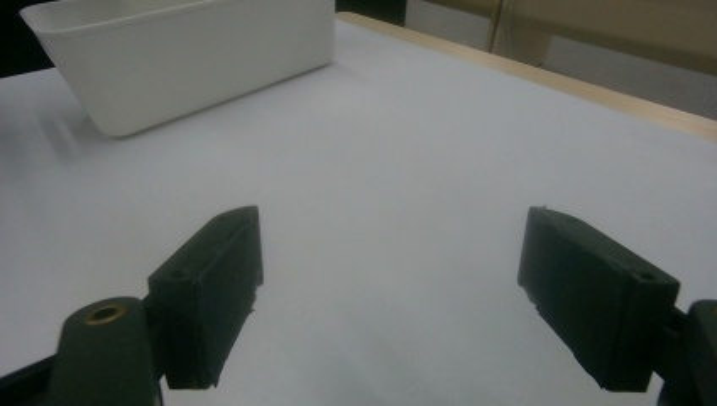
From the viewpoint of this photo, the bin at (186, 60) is 33 centimetres away.
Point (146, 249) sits 23 centimetres from the camera.
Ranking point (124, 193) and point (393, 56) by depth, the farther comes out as point (393, 56).
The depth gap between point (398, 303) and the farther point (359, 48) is 28 centimetres.
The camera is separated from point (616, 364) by 7 centimetres.
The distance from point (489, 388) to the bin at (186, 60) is 34 centimetres.
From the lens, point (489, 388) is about 17 centimetres away.
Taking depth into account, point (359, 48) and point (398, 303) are 38 centimetres apart.
